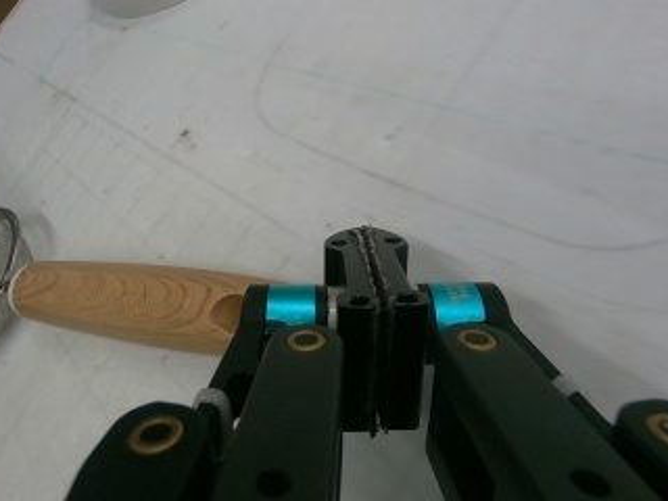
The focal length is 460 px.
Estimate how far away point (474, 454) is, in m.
0.059
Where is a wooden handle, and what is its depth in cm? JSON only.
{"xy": [165, 307], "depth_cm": 11.3}
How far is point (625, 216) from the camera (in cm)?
9.1
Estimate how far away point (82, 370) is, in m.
0.153
